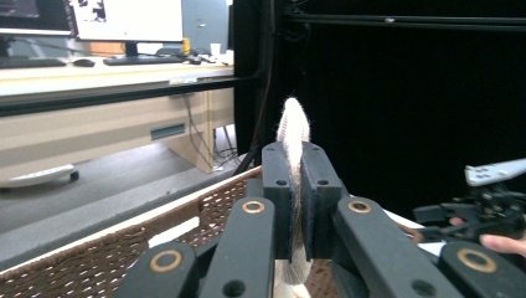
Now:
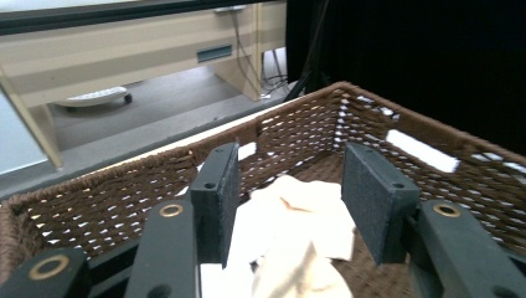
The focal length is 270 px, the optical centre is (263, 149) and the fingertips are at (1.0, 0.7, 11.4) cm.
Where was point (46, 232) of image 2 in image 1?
out of view
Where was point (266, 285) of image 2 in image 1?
out of view
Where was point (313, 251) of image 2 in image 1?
out of view
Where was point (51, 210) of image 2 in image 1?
[15, 289]
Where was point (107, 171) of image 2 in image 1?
[70, 250]
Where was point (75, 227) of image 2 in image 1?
out of view
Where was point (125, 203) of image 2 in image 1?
[82, 277]
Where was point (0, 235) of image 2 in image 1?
out of view
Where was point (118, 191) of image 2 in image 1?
[77, 267]
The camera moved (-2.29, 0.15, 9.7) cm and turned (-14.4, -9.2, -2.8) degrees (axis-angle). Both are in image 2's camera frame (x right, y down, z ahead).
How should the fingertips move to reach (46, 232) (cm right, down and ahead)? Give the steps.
Match in image 1: out of view, so can't triangulate
Estimated depth: about 22.6 cm
Right of the camera: about -18.4 cm
Down from the camera: about 7.1 cm
Offset = (right, down, depth) - fingertips = (-18.4, 7.1, 22.6) - (1.0, 0.7, 11.4) = (-19.4, 6.4, 11.2) cm
Between the fingers? no
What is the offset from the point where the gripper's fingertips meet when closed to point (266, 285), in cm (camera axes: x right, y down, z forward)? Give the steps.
Match in image 1: out of view, so can't triangulate
Estimated depth: about 21.7 cm
Right of the camera = (x - centre x) * depth / focal length = (266 - 263) * 21.7 / 270 = 0.2 cm
Down from the camera = (y - centre y) * depth / focal length = (285 - 149) * 21.7 / 270 = 10.9 cm
Offset = (right, down, depth) - fingertips = (0.2, 10.9, 21.7) - (1.0, 0.7, 11.4) = (-0.8, 10.2, 10.3) cm
Between the fingers? no
